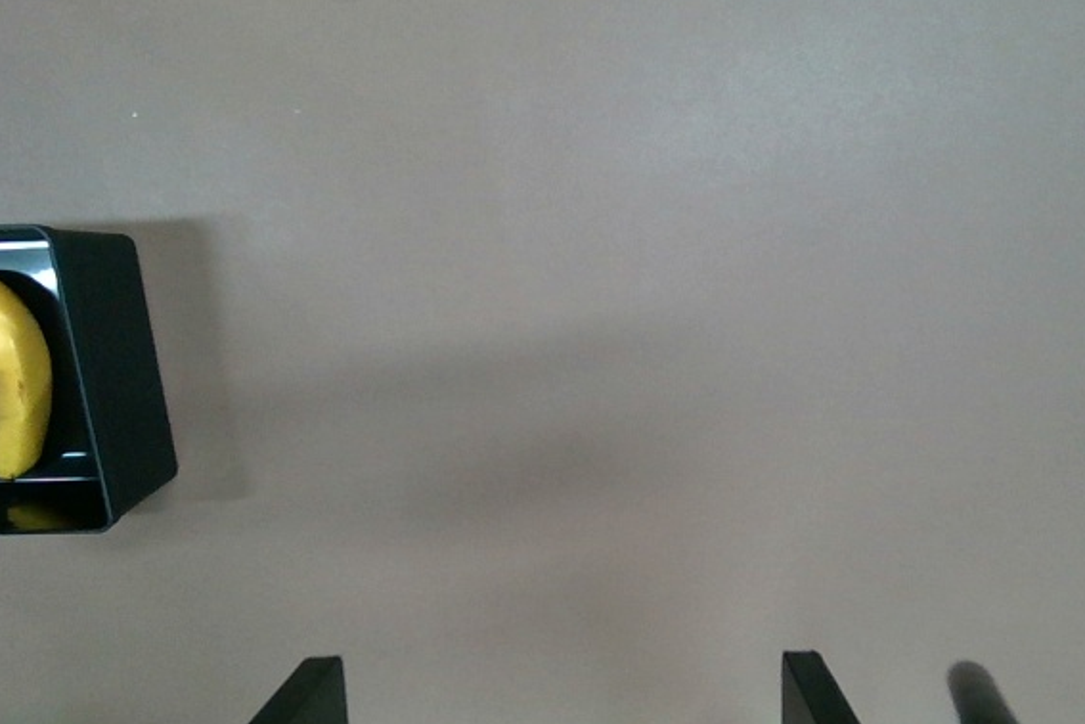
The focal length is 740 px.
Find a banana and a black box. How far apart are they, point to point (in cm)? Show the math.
Banana: pixel (23, 359), depth ≈ 61.7 cm
Black box: pixel (108, 451), depth ≈ 57.9 cm
Difference in the image plane ≈ 12.3 cm
Depth difference = 61.7 - 57.9 = 3.8 cm
Distance = √(difference in the image plane² + depth difference²) = √(12.3² + 3.8²) = 12.9 cm
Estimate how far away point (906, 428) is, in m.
0.635
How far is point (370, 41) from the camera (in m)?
0.583
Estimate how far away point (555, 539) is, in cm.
68.0
